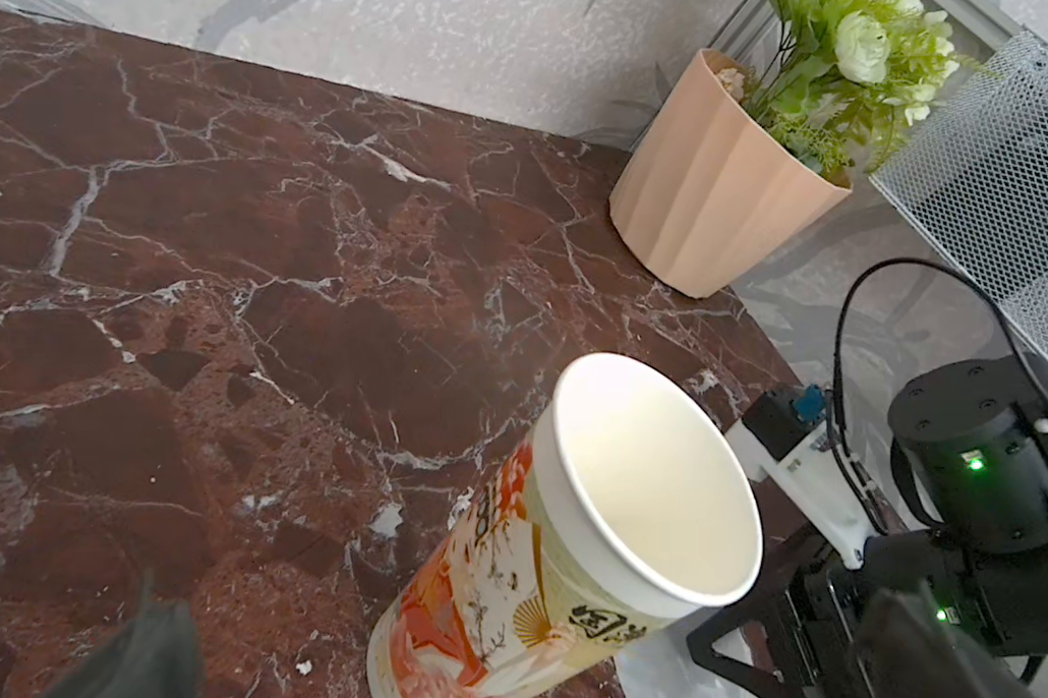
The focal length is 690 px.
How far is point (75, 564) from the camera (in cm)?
26.7
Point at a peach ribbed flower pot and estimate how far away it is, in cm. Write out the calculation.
Pixel: (710, 191)
Endpoints: (632, 254), (765, 131)
Span in the image = √((765 − 632)² + (254 − 131)²) = 181 px
Actual span ≈ 18.1 cm
Depth = focal length × actual span ÷ span in the image = 690 × 18.1 ÷ 181 = 69.0 cm
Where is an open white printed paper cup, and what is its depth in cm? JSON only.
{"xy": [507, 615], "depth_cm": 23.5}
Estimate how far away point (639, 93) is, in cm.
91.9
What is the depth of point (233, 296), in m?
0.394
